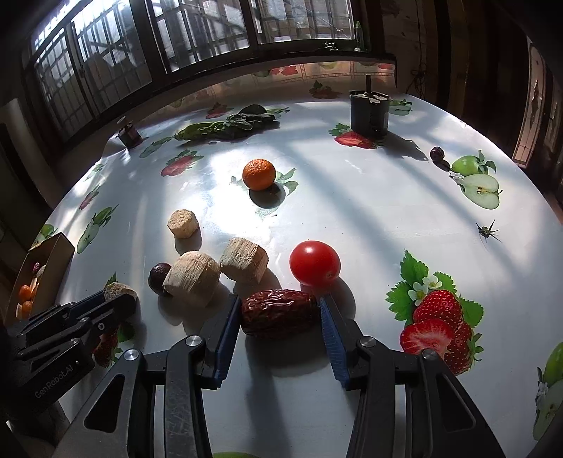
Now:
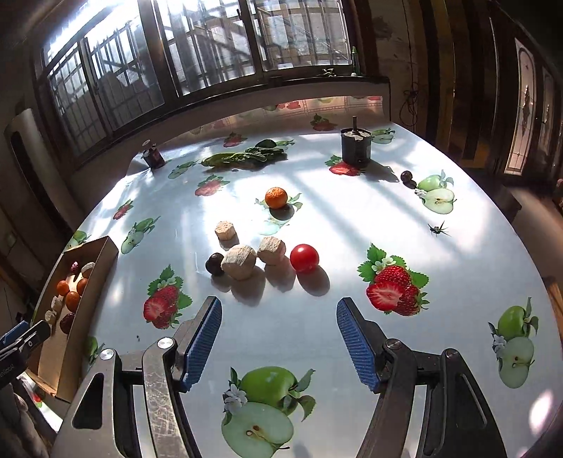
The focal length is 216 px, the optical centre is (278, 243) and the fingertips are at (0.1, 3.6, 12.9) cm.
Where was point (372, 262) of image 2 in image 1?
[408, 285]
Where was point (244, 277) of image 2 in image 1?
[200, 306]
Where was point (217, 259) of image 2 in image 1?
[161, 274]
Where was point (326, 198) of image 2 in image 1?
[332, 175]
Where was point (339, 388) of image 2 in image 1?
out of view
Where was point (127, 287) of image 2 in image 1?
[74, 299]
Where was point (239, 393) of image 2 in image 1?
out of view
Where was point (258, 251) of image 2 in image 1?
[220, 265]
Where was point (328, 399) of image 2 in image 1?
out of view
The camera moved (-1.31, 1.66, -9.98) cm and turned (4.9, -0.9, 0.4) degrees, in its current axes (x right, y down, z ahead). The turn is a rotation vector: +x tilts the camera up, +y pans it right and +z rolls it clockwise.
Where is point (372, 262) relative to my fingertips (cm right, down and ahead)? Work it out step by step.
In image 1: (408, 285)
Lens distortion: too large to triangulate
Depth by eye: about 22.0 cm
Right of the camera: about 10.3 cm
Down from the camera: about 2.1 cm
From the fingertips = (right, down, depth) - fingertips = (10.3, 2.1, 22.0) - (0.1, 3.6, 12.9) = (10.2, -1.5, 9.1) cm
If I closed now, would that point be between the fingertips? no
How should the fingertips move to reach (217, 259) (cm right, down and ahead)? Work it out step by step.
In image 1: (161, 274)
Lens distortion: too large to triangulate
Depth by eye: about 23.6 cm
Right of the camera: about -6.9 cm
Down from the camera: about 1.8 cm
From the fingertips = (right, down, depth) - fingertips = (-6.9, 1.8, 23.6) - (0.1, 3.6, 12.9) = (-7.0, -1.8, 10.7) cm
If I closed now, would that point be between the fingertips? no
